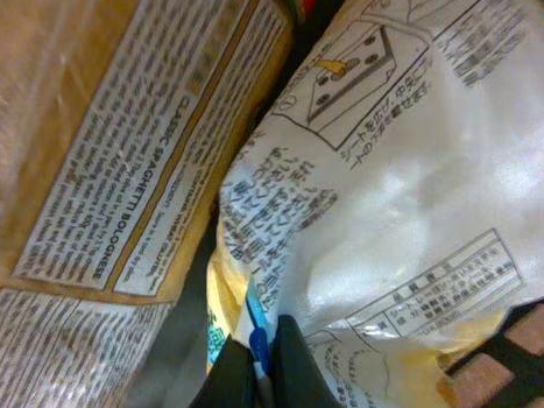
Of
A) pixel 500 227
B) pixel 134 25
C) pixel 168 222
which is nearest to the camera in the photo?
pixel 134 25

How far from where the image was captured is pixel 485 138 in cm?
10.2

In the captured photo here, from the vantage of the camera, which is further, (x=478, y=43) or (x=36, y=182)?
(x=478, y=43)

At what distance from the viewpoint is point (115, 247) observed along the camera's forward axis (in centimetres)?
8.1

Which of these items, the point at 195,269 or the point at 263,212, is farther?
the point at 195,269

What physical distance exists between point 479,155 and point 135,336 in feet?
0.336

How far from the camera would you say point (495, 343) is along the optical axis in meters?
0.139

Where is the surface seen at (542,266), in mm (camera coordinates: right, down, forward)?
(81, 19, 113)

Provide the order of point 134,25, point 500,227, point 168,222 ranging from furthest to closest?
point 500,227, point 168,222, point 134,25

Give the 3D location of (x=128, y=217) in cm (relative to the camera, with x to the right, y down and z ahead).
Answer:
(-3.1, 0.3, 8.0)

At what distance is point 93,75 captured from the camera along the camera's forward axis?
0.218 feet

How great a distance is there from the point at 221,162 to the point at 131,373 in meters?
0.062

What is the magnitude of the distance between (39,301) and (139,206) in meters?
0.028

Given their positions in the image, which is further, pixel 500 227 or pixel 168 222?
pixel 500 227

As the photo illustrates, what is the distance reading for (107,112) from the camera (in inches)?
2.76

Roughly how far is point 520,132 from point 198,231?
0.295 feet

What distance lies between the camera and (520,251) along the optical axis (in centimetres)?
11.1

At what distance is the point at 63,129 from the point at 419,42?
0.083 metres

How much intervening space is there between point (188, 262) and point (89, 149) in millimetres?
40

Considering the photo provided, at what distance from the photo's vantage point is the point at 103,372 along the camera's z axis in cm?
9.2

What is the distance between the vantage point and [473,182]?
0.344 feet

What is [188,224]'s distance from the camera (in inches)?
3.64

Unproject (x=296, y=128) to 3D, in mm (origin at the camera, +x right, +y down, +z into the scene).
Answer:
(6, -19, 94)
